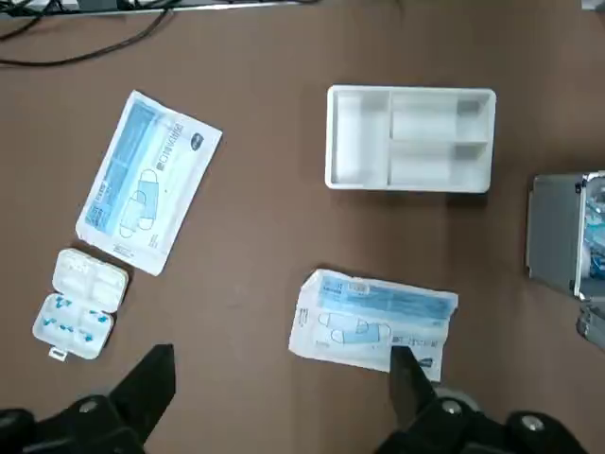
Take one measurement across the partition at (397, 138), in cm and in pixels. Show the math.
Real span ≈ 23.6 cm
Edges: (326, 136), (493, 141)
Apparent span = √((493 - 326)² + (141 - 136)²) = 167 px
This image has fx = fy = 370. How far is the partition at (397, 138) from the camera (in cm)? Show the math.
Distance = focal length · real span / apparent span = 370 · 23.6 / 167 = 52.3 cm
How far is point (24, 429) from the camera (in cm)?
9.1
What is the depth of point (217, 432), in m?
0.606
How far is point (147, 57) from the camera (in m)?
0.545
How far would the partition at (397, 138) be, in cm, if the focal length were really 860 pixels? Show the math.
Distance = focal length · real span / apparent span = 860 · 23.6 / 167 = 121.5 cm
